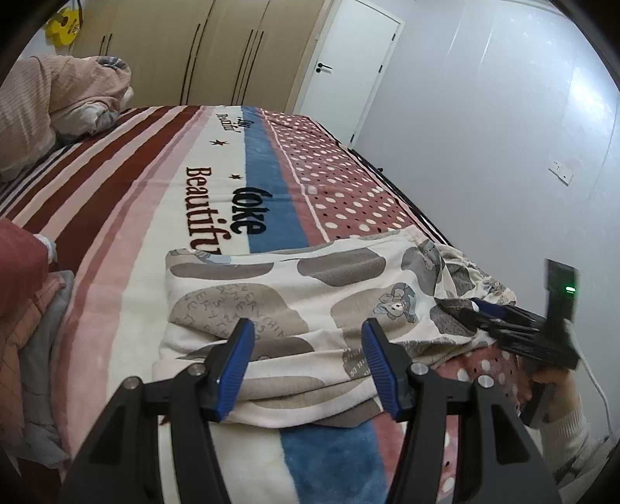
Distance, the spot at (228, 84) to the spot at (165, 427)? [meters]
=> Approx. 2.038 m
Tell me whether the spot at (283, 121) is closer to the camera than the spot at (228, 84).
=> Yes
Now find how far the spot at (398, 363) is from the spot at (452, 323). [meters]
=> Approx. 0.214 m
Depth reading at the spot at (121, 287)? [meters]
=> Approx. 0.185 m
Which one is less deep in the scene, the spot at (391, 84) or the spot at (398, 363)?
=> The spot at (398, 363)
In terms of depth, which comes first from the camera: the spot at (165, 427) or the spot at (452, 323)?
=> The spot at (165, 427)
